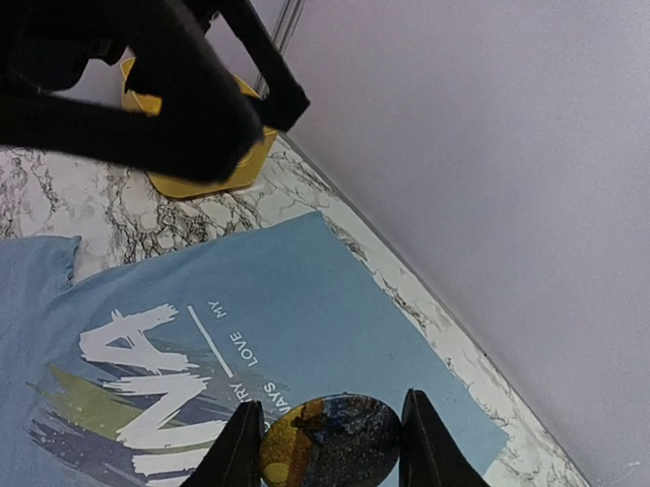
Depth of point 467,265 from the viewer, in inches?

~21.1 in

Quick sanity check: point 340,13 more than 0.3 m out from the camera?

yes

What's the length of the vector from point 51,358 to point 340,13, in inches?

~28.2 in

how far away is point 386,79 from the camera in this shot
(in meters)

~0.560 m

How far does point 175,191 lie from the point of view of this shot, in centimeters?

~47.3 cm

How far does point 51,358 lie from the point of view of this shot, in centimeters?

~26.6 cm

